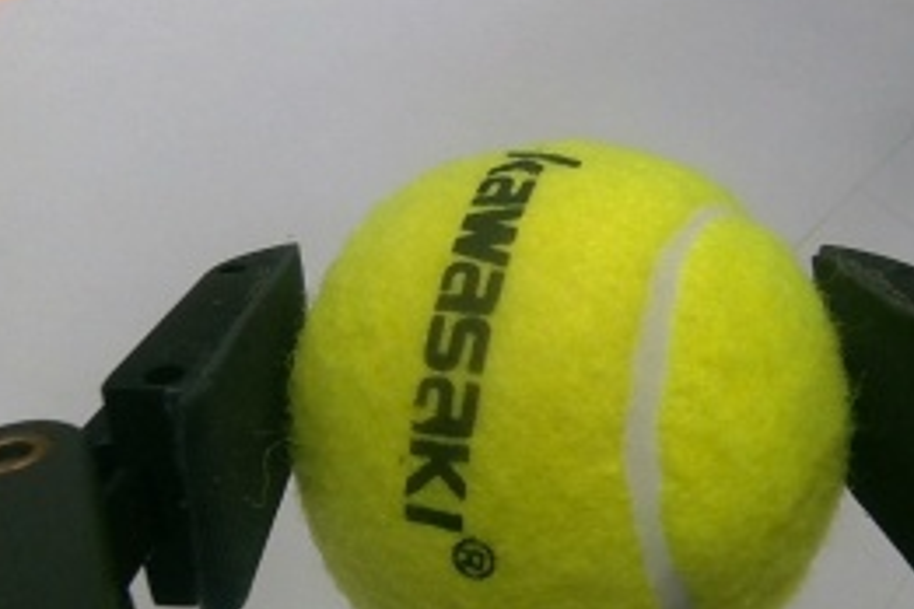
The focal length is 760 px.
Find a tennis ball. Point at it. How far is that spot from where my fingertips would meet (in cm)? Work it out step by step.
Where the fingertips would meet: at (541, 331), depth ≈ 10.8 cm
Tennis ball: at (572, 393), depth ≈ 7.6 cm
Forward = object depth − fingertip depth = 7.6 − 10.8 = -3.2 cm
Right of the fingertips ≈ 0.2 cm
Down from the fingertips ≈ 0.8 cm
Total distance = √(forward² + right² + down²) = √((-3.2)² + 0.2² + 0.8²) = 3.3 cm
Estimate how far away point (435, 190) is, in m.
0.089
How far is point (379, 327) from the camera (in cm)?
8.2
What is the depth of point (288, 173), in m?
0.275
